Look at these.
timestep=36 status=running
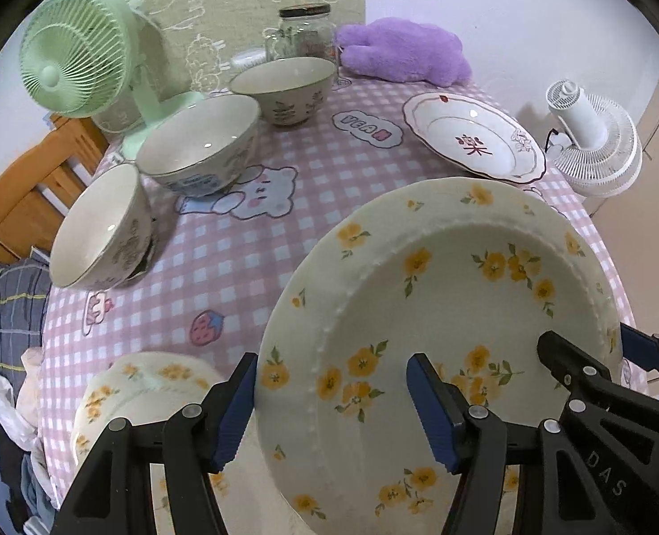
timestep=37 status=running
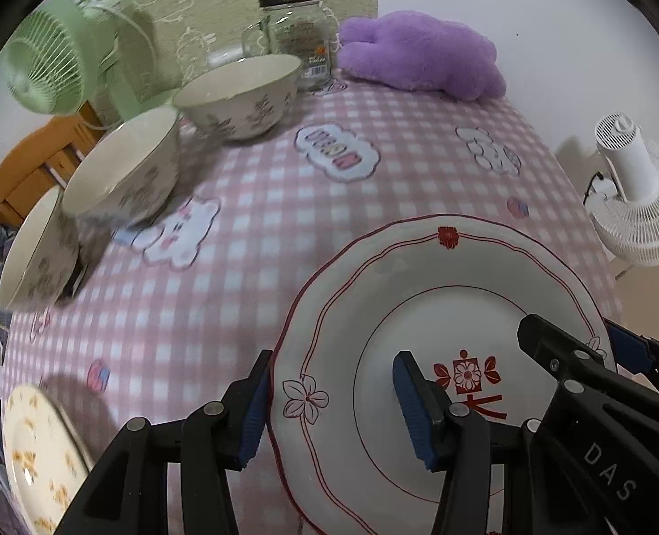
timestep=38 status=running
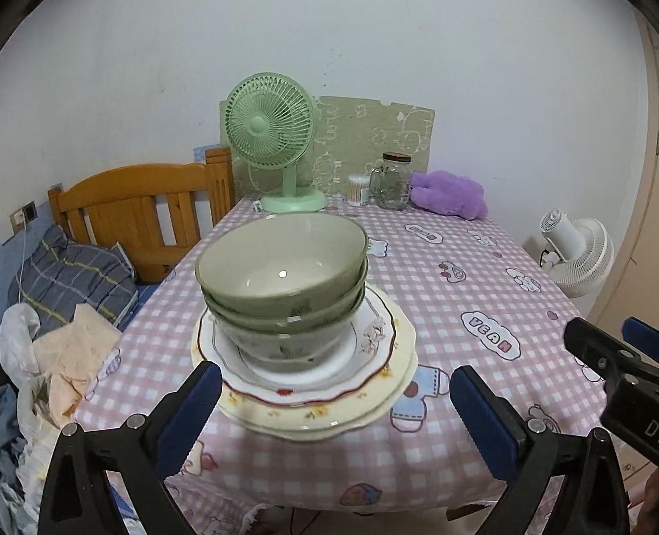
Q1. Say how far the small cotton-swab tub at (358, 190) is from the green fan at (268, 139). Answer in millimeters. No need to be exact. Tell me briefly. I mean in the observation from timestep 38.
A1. Best guess: 255 millimeters.

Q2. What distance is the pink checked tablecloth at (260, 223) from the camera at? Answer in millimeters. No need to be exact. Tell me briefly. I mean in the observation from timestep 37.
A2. It's 189 millimeters away.

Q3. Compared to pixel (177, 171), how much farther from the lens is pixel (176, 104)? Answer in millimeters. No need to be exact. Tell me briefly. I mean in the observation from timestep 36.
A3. 165 millimeters, approximately.

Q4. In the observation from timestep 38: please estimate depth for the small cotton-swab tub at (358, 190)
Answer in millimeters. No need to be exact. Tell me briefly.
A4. Estimated at 647 millimeters.

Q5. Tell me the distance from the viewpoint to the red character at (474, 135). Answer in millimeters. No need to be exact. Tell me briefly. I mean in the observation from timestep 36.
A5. The red character at (474, 135) sits about 278 millimeters away.

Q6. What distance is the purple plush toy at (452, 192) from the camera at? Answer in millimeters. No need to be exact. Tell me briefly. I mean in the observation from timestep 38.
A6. The purple plush toy at (452, 192) sits about 639 millimeters away.

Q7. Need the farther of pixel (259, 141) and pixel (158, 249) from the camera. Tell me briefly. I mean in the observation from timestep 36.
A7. pixel (259, 141)

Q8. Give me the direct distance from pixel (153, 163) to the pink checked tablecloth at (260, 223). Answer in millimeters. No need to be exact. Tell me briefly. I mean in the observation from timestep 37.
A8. Best guess: 90 millimeters.

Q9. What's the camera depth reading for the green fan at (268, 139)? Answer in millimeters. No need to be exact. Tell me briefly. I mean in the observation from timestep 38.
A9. It's roughly 489 millimeters from the lens.

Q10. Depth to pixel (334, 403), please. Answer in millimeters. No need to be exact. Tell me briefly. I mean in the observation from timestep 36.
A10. 106 millimeters from the camera.

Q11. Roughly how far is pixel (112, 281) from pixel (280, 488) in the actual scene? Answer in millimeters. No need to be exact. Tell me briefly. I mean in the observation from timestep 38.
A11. That's roughly 874 millimeters.

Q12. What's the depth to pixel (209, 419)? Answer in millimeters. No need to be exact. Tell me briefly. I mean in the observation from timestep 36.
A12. Somewhere near 68 millimeters.

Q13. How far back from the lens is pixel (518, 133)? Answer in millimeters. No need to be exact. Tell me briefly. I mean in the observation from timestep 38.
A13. Its depth is about 612 millimeters.

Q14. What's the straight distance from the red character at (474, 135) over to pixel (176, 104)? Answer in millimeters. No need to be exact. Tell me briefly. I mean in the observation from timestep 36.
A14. ~447 millimeters

